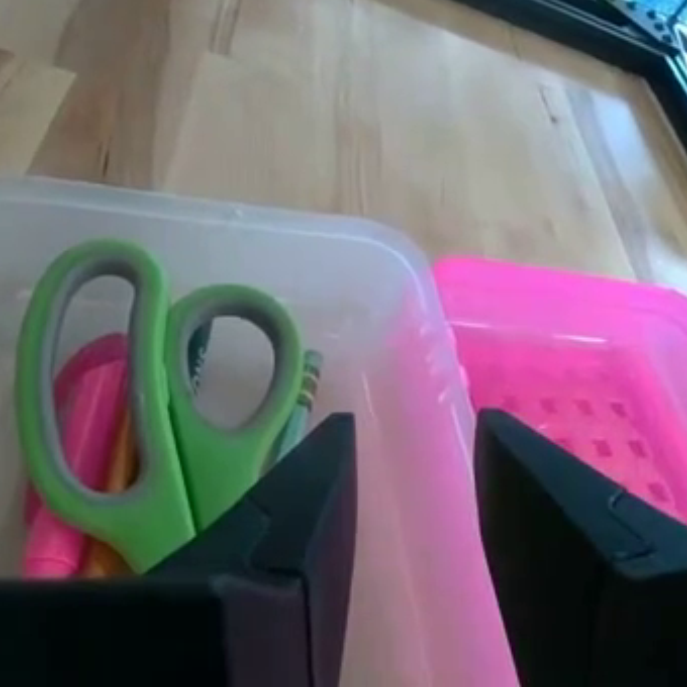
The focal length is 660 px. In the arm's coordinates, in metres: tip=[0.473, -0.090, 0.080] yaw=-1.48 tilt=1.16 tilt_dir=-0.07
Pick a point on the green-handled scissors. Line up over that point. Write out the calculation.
Green-handled scissors: pixel (166, 415)
Where the gripper would land: (277, 609)
Error right in the picture ≈ -0.038 m
Error up in the picture ≈ 0.029 m
Picture right, in the arm's axes = (cos(yaw), sin(yaw)) = (cos(-1.48), sin(-1.48)) = (0.091, -0.996)
Picture up, in the arm's axes = (-sin(yaw), cos(yaw)) = (0.996, 0.091)
Move = error right * picture right + error up * picture up = -0.038 * (0.091, -0.996) + 0.029 * (0.996, 0.091) = (0.025, 0.040) m
New position = tip + move = (0.473, -0.090) + (0.025, 0.040) = (0.498, -0.050) m
Distance to move = sqrt(0.025^2 + 0.040^2) = 0.047 m
Lined up before the move (within 0.02 m)? 0.047 >= 0.02, so no
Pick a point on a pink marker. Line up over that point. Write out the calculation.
Pink marker: pixel (95, 427)
Where the gripper would land: (277, 609)
Error right in the picture ≈ -0.053 m
Error up in the picture ≈ 0.028 m
Picture right, in the arm's axes = (cos(yaw), sin(yaw)) = (cos(-1.48), sin(-1.48)) = (0.091, -0.996)
Picture up, in the arm's axes = (-sin(yaw), cos(yaw)) = (0.996, 0.091)
Move = error right * picture right + error up * picture up = -0.053 * (0.091, -0.996) + 0.028 * (0.996, 0.091) = (0.023, 0.055) m
New position = tip + move = (0.473, -0.090) + (0.023, 0.055) = (0.496, -0.035) m
Distance to move = sqrt(0.023^2 + 0.055^2) = 0.060 m
Lined up before the move (within 0.02 m)? 0.060 >= 0.02, so no
